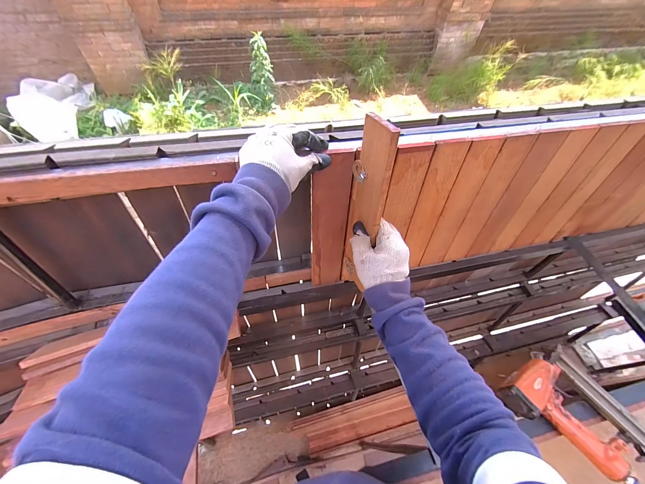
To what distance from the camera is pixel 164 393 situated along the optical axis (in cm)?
19.1

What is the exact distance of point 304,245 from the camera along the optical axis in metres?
0.631

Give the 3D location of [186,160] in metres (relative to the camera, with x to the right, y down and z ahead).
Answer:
(-0.200, -0.120, 0.401)

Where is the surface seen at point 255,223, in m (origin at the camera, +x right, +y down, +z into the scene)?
(-0.074, -0.021, 0.303)

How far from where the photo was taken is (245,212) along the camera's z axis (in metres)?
0.292

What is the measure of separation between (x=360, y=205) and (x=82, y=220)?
1.584 feet

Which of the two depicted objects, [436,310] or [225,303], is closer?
[225,303]

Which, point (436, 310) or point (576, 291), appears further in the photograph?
point (576, 291)

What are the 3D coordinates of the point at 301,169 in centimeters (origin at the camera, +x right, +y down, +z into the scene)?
(-2.8, -9.7, 36.4)

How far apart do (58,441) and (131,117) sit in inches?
107.96

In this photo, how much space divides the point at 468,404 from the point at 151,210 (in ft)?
1.888

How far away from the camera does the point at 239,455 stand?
1084mm

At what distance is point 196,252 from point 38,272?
1.529ft

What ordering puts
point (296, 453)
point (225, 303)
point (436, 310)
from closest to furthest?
1. point (225, 303)
2. point (436, 310)
3. point (296, 453)

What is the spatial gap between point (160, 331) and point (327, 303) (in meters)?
0.599

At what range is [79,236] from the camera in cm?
50.0

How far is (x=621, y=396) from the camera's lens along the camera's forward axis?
70.4 cm

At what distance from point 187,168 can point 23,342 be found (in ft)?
1.680

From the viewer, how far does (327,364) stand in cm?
102.7

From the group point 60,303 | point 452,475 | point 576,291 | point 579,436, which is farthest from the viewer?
point 576,291

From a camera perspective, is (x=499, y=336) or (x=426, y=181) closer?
(x=426, y=181)

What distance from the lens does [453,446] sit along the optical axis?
0.323 meters

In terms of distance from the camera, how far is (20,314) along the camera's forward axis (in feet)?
1.720
